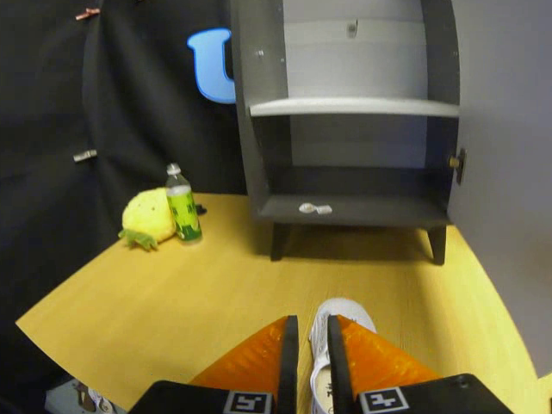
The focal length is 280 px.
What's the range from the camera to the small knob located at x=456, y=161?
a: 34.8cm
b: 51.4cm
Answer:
a
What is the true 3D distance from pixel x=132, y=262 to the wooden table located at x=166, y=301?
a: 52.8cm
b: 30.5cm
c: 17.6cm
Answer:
c
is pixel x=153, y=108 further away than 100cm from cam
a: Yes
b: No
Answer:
b
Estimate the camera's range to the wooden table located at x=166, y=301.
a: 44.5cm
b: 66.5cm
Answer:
a
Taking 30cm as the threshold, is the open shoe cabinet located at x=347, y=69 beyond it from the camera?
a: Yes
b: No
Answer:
a
